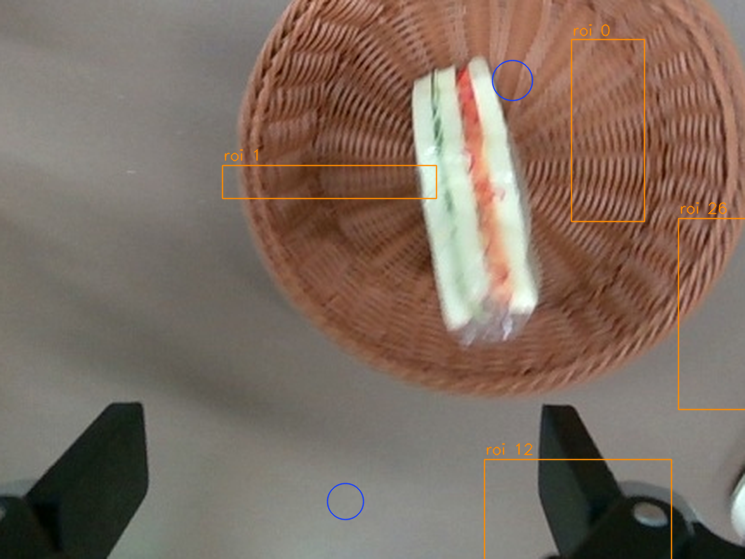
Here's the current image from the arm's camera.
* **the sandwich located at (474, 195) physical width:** 2.1 inches.
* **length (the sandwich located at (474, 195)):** 6.2 inches.
